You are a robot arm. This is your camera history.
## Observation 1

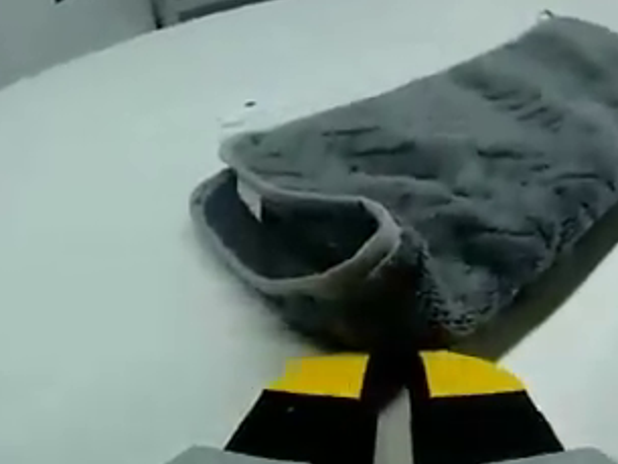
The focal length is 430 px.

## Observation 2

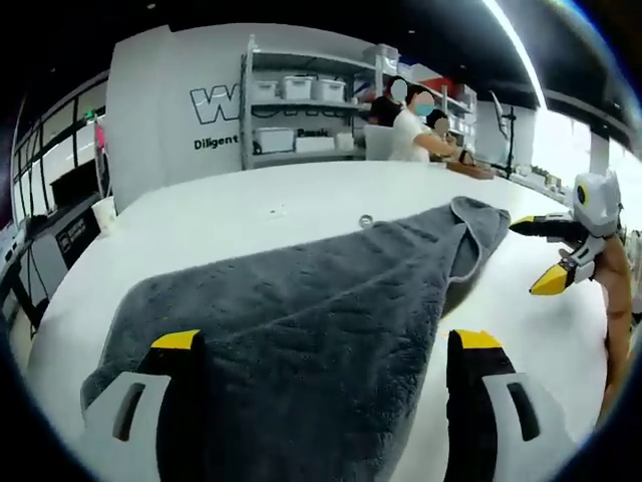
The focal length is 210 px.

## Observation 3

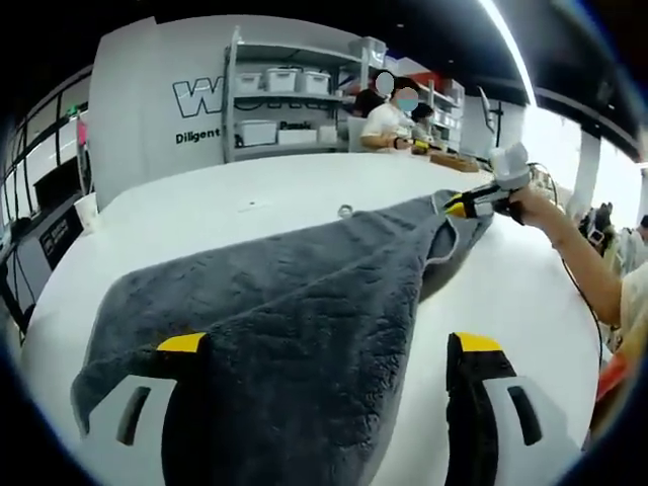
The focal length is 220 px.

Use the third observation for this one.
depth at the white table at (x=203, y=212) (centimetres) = 34
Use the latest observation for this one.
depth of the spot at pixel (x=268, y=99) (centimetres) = 196
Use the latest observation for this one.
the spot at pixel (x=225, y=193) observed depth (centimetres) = 44
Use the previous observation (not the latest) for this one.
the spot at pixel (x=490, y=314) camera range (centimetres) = 16
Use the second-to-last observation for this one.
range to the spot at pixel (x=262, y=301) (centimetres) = 18
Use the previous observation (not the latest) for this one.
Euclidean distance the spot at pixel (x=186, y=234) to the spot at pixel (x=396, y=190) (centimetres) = 51
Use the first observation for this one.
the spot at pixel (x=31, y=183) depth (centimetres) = 29
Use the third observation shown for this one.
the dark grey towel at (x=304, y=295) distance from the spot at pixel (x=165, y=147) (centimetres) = 258
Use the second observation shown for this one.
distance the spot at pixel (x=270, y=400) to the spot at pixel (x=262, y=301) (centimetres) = 10
